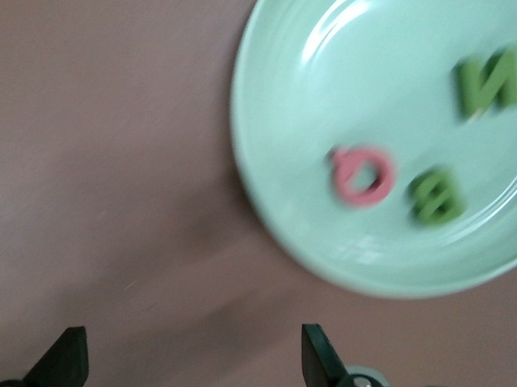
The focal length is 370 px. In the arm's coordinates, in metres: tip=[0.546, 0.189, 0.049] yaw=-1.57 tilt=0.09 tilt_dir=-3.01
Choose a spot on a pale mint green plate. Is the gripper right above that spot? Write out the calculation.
Pale mint green plate: pixel (349, 57)
Spot straight below the gripper: (198, 282)
Gap right in the picture: about 0.082 m
Gap up in the picture: about 0.125 m
Picture right, in the arm's axes = (cos(yaw), sin(yaw)) = (cos(-1.57), sin(-1.57)) = (0.001, -1.000)
Picture up, in the arm's axes = (-sin(yaw), cos(yaw)) = (1.000, 0.001)
Move = gap right * picture right + gap up * picture up = 0.082 * (0.001, -1.000) + 0.125 * (1.000, 0.001) = (0.125, -0.082) m
Target = tip + move = (0.546, 0.189) + (0.125, -0.082) = (0.671, 0.107) m
Distance to move = sqrt(0.125^2 + (-0.082)^2) = 0.149 m
Lined up (within 0.02 m)? 0.149 >= 0.02, so no
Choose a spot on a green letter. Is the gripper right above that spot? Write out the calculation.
Green letter: pixel (482, 85)
Spot straight below the gripper: (198, 282)
Gap right in the picture: about 0.153 m
Gap up in the picture: about 0.110 m
Picture right, in the arm's axes = (cos(yaw), sin(yaw)) = (cos(-1.57), sin(-1.57)) = (0.001, -1.000)
Picture up, in the arm's axes = (-sin(yaw), cos(yaw)) = (1.000, 0.001)
Move = gap right * picture right + gap up * picture up = 0.153 * (0.001, -1.000) + 0.110 * (1.000, 0.001) = (0.110, -0.153) m
Target = tip + move = (0.546, 0.189) + (0.110, -0.153) = (0.656, 0.036) m
Distance to move = sqrt(0.110^2 + (-0.153)^2) = 0.188 m
Lined up (within 0.02 m)? 0.188 >= 0.02, so no
